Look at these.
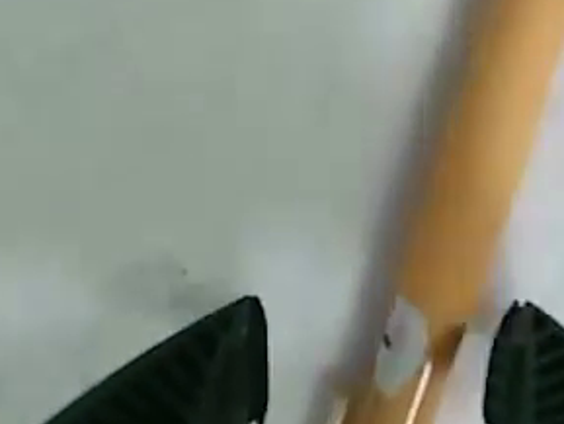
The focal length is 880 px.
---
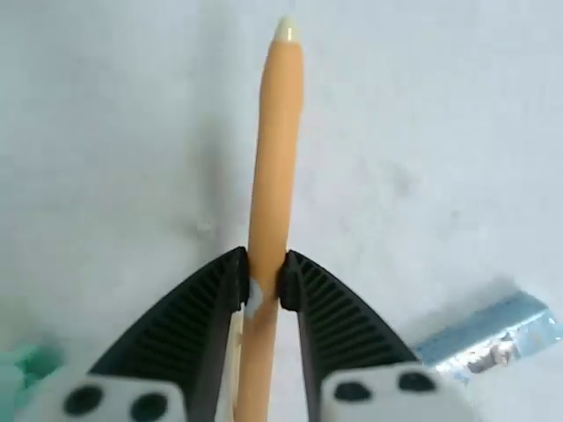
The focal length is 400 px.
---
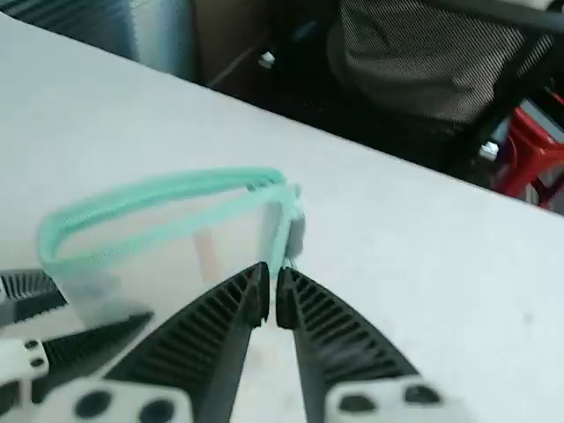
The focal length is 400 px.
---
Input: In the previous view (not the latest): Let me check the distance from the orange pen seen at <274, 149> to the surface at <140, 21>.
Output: About 2.7 inches
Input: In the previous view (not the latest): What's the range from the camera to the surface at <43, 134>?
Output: About 5.8 inches
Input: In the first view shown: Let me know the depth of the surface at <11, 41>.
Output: About 5.5 inches
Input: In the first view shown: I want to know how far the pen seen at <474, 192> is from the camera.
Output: About 5.7 inches
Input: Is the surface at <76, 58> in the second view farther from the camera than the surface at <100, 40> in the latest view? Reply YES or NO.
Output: NO
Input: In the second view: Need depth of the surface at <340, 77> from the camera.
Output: About 5.5 inches
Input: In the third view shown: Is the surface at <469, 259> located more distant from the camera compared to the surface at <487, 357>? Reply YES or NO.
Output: YES
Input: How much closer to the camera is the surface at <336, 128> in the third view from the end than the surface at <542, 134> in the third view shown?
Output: 35.6 inches
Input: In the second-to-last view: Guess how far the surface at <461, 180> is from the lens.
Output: About 5.7 inches
